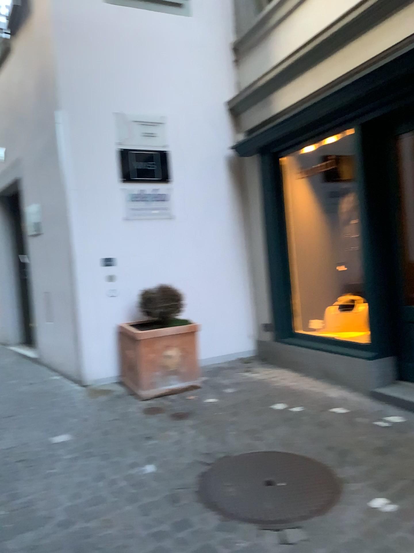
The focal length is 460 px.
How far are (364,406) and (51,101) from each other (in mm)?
3572

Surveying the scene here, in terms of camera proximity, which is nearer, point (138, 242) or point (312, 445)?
point (312, 445)

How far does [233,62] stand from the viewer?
4785 millimetres

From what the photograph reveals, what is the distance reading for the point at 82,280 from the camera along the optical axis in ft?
13.8

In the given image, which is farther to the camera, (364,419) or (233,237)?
(233,237)

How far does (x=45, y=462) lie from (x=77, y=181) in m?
2.46

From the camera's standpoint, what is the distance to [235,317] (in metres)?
4.74

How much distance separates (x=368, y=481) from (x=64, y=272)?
2901mm

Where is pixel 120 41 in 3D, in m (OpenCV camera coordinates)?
(-0.80, -2.15, 4.32)

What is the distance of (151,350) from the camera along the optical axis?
385 centimetres

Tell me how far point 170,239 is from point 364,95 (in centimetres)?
219

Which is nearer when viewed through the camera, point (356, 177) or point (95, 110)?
point (356, 177)

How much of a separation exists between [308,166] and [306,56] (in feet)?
4.26

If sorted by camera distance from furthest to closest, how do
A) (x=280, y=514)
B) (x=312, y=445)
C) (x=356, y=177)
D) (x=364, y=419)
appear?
(x=356, y=177)
(x=364, y=419)
(x=312, y=445)
(x=280, y=514)

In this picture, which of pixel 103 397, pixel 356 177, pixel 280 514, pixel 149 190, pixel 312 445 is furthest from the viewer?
pixel 149 190

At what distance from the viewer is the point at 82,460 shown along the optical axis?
2.72 m

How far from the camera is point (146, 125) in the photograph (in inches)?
174

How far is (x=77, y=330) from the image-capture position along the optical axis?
4.09 m

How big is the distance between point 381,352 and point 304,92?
2.21m

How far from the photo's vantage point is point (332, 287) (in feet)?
13.5

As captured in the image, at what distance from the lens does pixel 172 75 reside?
14.9ft

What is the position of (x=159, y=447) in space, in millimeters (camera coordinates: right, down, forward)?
(-287, 1087, 2836)

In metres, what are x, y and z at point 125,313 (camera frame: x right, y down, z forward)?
(-0.77, 0.40, 4.35)
